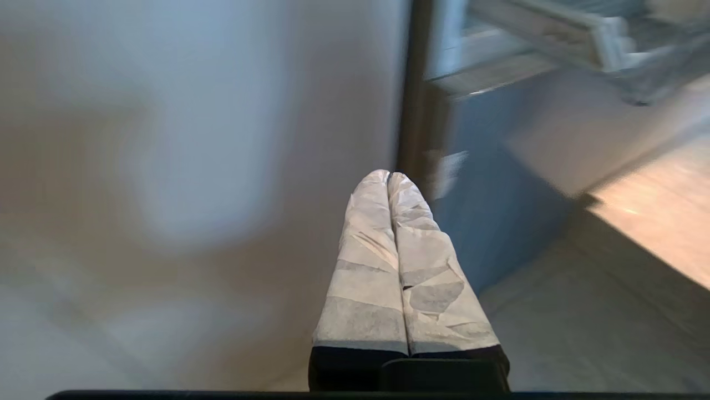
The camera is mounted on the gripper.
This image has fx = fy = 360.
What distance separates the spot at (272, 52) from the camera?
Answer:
Approximately 463 millimetres
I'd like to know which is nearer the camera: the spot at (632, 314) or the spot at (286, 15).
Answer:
The spot at (286, 15)
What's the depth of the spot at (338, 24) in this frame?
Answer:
Approximately 458 millimetres
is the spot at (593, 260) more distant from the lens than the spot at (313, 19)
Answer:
Yes
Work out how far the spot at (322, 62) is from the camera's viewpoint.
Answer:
Approximately 489 millimetres
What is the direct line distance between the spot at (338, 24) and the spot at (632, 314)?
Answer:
Approximately 1218 millimetres
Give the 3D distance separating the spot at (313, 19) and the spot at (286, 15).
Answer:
Approximately 33 millimetres
